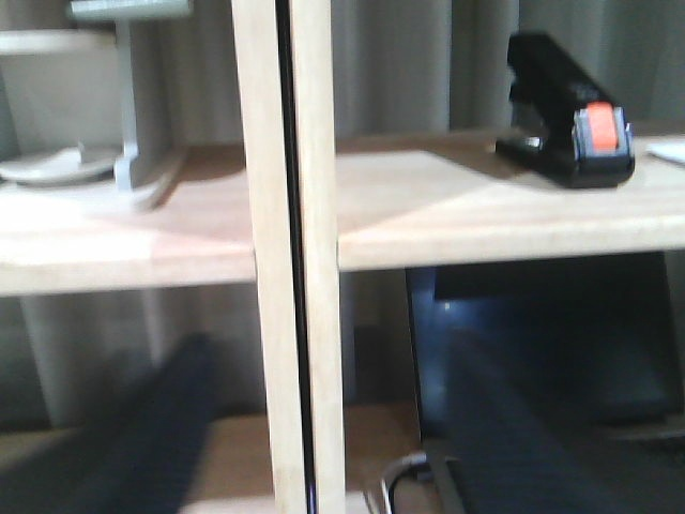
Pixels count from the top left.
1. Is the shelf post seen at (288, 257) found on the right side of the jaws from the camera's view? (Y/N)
N
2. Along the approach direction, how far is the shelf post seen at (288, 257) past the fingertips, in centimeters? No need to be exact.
14
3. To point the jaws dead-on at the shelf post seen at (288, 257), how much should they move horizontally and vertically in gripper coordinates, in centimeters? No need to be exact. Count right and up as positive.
[-2, -4]
